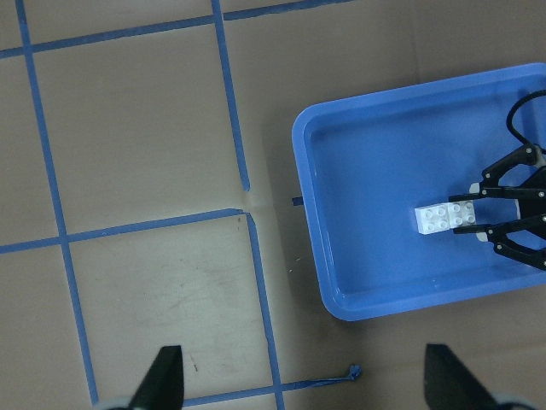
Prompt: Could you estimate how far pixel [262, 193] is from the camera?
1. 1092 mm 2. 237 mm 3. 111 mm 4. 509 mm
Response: 4

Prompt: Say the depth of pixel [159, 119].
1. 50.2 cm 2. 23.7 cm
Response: 1

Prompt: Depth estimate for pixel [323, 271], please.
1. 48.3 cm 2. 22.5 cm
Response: 1

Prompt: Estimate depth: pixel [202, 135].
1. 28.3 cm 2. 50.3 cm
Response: 2

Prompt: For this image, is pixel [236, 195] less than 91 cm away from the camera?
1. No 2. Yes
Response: 2

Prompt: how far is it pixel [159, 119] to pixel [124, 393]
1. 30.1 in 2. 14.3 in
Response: 2

